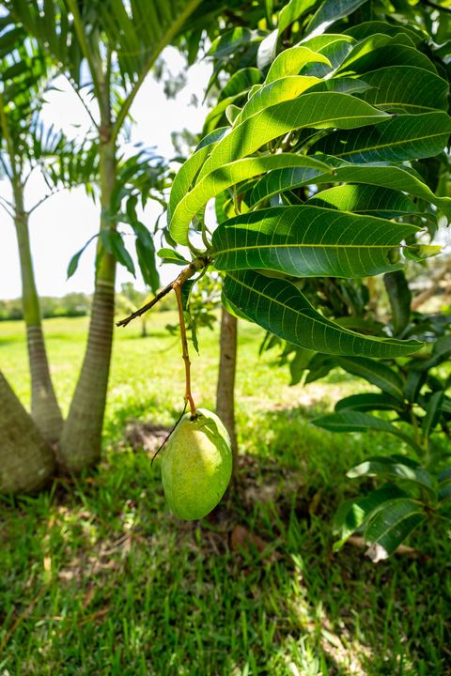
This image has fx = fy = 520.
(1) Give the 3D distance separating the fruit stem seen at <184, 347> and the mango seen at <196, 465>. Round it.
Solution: 13 centimeters
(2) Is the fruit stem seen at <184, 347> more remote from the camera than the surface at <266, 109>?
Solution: yes
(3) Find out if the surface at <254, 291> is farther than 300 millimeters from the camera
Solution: yes
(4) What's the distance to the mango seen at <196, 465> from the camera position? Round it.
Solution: 54 centimeters
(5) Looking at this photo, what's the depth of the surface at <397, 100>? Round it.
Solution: 58 centimeters
